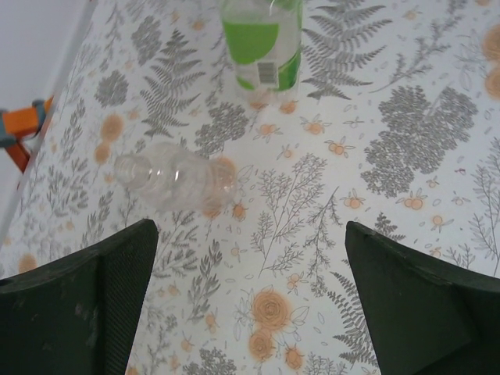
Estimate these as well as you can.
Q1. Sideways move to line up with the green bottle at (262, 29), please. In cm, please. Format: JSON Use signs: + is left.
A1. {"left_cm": -0.8}

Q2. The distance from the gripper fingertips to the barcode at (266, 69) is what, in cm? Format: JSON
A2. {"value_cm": 14.2}

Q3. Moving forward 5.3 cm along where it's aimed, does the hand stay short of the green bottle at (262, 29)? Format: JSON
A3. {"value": true}

